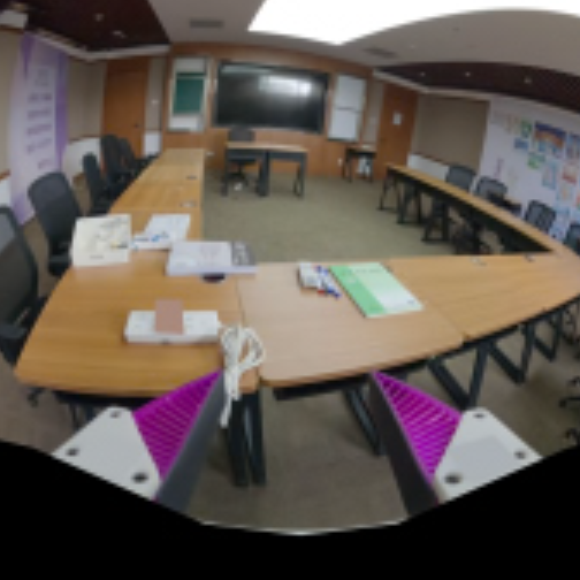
Where in the image do you see the green book, and how far from the camera (in centimetres)? Write 'skip' for anything that's not in the picture.
Answer:
(x=371, y=291), 92 cm
Point to a long wooden table, then give the depth in centimetres. Write 'skip' for anything that's not in the picture.
Answer:
(x=295, y=319), 78 cm
Is the surface at (x=505, y=274) farther from the camera than the screen near (x=271, y=94)? Answer yes or no. Write 'skip' for anything that's not in the picture.
Answer:
No.
Please report the distance between the lens and the surface at (x=239, y=322). Report lengths in centimetres. No need to be exact.
Answer:
The camera is 74 cm from the surface at (x=239, y=322).
